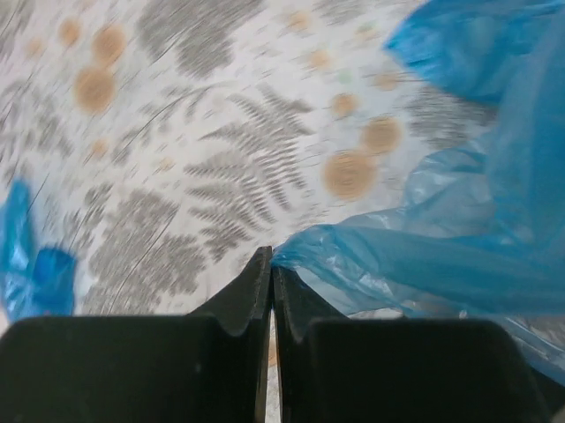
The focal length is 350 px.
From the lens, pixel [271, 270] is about 11.4 cm away.
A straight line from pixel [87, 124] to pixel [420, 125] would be 28.9 cm long.
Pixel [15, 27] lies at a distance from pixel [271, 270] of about 36.0 cm.
